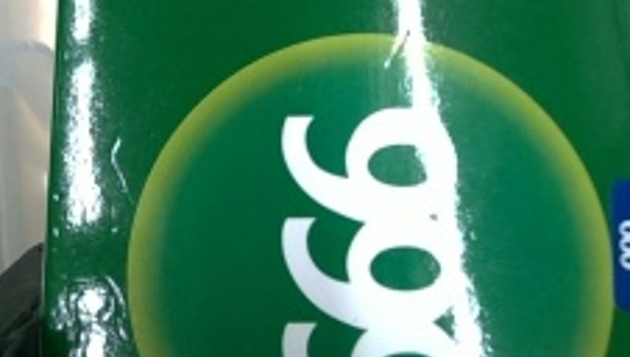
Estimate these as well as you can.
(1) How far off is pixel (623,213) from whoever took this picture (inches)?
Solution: 3 inches.
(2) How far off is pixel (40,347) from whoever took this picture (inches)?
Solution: 3 inches.
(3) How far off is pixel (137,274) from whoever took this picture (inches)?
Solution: 3 inches.
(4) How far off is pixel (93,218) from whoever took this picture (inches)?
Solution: 3 inches.
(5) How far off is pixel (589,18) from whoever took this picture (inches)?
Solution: 3 inches.
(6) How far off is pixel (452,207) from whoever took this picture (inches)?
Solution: 3 inches.
